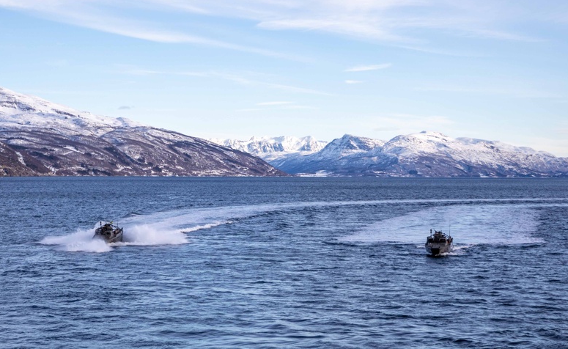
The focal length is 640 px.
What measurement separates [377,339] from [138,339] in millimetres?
13991

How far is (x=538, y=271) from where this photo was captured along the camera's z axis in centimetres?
6472

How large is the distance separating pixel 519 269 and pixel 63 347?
157 feet

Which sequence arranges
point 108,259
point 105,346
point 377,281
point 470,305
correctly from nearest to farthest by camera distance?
point 105,346, point 470,305, point 377,281, point 108,259

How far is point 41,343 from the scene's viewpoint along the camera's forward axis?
119 ft

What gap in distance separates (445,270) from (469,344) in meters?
29.2

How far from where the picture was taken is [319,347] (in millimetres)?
35179

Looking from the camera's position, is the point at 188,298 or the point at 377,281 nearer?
the point at 188,298

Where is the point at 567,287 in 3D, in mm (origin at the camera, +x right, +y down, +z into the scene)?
(24698, 9868, 55437)

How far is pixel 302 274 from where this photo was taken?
61.0 meters

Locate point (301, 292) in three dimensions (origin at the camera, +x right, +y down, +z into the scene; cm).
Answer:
(143, 959, 5183)

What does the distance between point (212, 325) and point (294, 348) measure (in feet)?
23.3

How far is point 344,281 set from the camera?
56.9 metres

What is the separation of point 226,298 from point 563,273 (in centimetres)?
3529

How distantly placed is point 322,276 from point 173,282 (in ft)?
46.0

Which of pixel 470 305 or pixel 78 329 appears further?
pixel 470 305

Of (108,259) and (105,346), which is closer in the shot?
(105,346)

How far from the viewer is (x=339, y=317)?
42651 mm

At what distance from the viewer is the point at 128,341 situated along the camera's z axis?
36.8m

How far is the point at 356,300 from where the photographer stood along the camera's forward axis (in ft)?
159

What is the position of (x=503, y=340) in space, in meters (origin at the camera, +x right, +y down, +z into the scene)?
(13.00, 9.82, 37.64)

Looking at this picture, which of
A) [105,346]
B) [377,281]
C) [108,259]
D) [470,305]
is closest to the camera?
[105,346]

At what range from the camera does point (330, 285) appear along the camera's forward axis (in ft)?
180
